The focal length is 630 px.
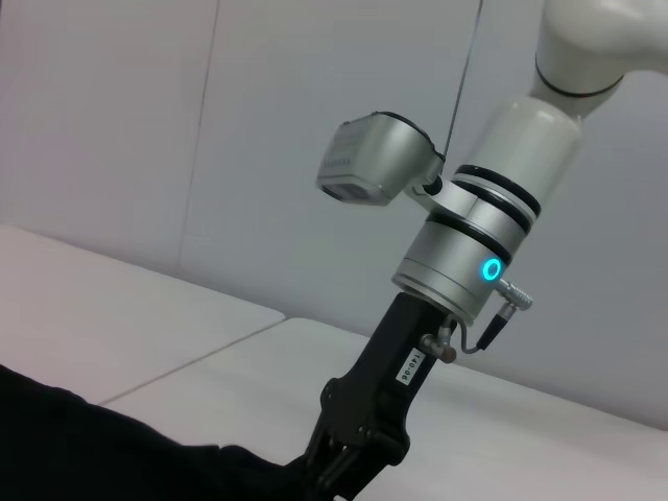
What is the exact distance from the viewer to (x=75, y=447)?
1.566 feet

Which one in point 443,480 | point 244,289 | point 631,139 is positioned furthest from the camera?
point 244,289

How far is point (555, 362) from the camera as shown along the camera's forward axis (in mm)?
853

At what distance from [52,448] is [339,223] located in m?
0.541

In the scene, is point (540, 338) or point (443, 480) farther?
point (540, 338)

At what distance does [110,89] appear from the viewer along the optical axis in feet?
3.300

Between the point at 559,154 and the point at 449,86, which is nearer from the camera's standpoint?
the point at 559,154

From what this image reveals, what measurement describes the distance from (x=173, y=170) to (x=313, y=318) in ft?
1.047

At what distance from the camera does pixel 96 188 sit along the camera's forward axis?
3.398ft

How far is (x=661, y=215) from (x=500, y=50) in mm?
291

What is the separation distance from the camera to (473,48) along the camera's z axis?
0.849 m

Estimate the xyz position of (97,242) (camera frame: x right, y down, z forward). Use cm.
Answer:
(-37.6, -1.9, 104.9)

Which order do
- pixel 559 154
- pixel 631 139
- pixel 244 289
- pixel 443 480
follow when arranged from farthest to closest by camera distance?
pixel 244 289 → pixel 631 139 → pixel 443 480 → pixel 559 154

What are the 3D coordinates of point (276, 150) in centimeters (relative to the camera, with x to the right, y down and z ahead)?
(-7.5, -15.4, 94.5)

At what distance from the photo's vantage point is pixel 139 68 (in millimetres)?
988

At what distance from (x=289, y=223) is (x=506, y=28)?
0.399 metres

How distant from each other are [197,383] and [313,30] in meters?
0.532

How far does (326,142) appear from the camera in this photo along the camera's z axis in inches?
36.19

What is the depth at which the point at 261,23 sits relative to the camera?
928 millimetres

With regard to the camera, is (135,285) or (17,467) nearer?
(17,467)

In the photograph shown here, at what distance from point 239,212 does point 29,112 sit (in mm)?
395

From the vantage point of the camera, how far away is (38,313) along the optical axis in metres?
0.735

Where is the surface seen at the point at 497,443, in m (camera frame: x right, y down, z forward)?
(0.173, 0.192, 0.650)
